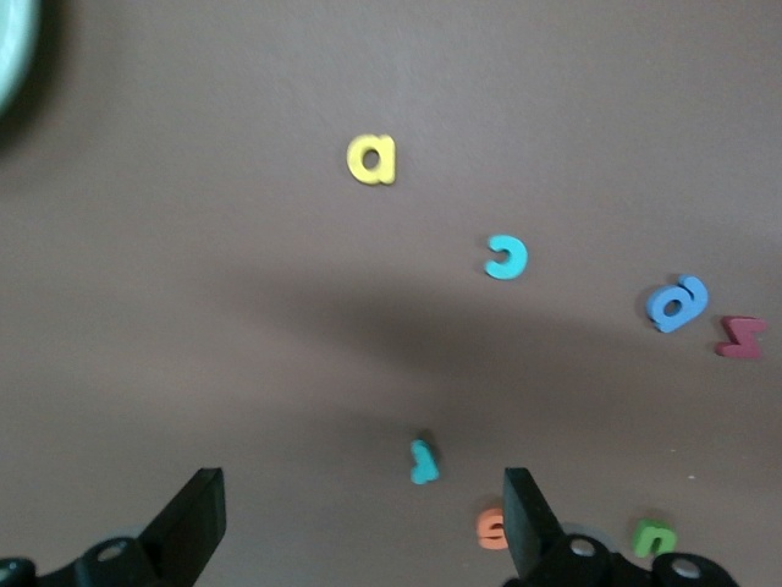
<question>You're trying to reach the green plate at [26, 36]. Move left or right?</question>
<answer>Left</answer>
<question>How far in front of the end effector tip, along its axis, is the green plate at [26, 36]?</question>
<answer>7.6 centimeters</answer>
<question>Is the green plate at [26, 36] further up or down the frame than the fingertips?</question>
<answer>Up</answer>
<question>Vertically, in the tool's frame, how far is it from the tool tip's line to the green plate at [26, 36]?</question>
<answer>Up 18.1 centimeters</answer>
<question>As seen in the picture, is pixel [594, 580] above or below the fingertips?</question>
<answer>Below</answer>
